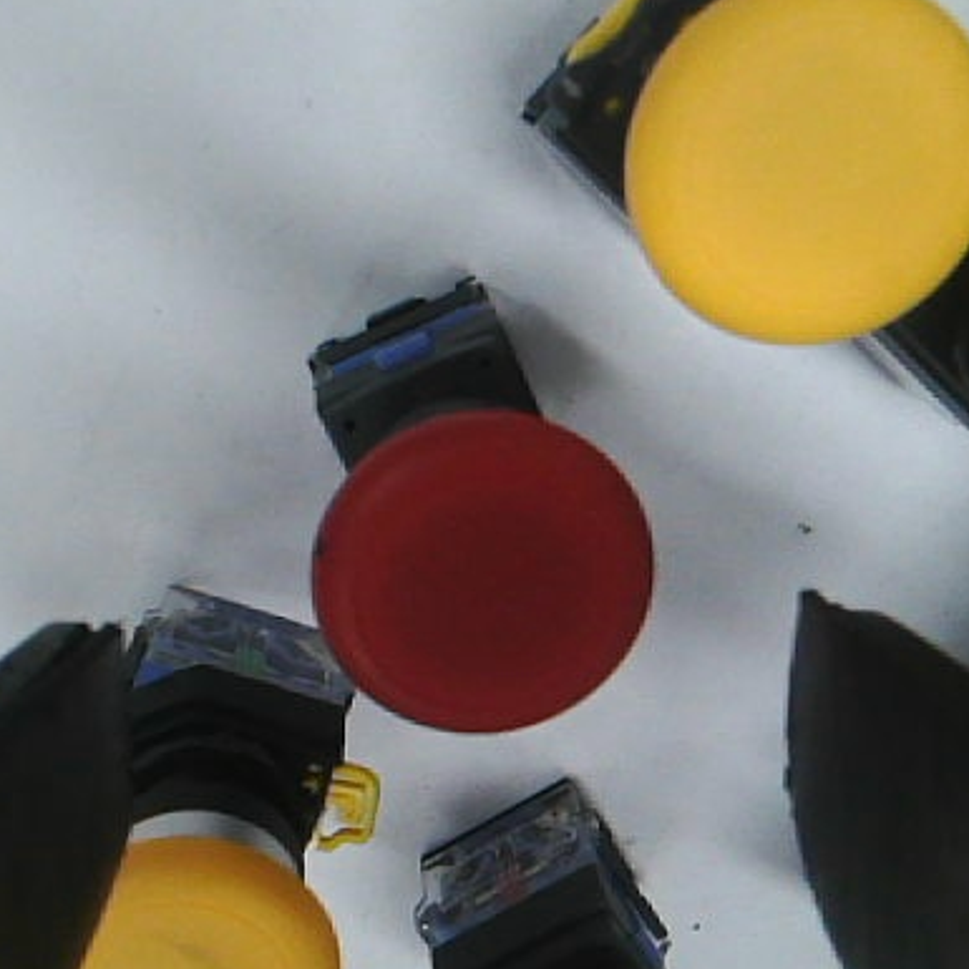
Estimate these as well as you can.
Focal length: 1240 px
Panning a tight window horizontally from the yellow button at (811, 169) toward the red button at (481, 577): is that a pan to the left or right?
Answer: Left
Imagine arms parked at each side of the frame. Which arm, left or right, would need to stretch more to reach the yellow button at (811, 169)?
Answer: Left
